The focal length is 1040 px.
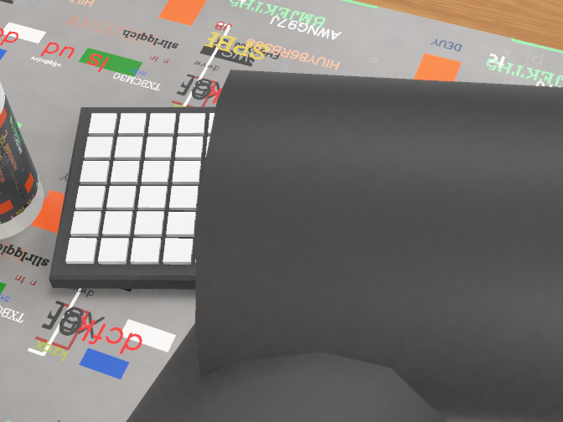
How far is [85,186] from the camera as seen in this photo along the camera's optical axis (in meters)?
0.635

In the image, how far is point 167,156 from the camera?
0.645 metres

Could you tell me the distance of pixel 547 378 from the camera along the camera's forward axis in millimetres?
292

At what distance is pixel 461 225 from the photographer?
0.933 ft

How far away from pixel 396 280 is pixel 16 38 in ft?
1.694

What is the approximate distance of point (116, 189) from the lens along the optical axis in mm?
633

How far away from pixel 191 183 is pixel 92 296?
90 millimetres

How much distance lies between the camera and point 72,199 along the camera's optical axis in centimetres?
63.4

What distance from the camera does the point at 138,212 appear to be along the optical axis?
2.042 ft

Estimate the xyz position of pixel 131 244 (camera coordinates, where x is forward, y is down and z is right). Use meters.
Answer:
(0.613, 0.020, -0.088)

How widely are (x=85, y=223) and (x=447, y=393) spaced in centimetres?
36.1

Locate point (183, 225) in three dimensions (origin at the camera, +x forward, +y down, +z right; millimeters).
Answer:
(615, 9, -58)

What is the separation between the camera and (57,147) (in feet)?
2.215

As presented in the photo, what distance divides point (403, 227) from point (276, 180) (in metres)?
0.037

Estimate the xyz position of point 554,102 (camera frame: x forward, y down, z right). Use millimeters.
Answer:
(308, -32, 80)

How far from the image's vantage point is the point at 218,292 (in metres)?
0.293

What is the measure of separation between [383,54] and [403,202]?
17.11 inches

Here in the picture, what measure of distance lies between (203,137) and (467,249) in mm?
390
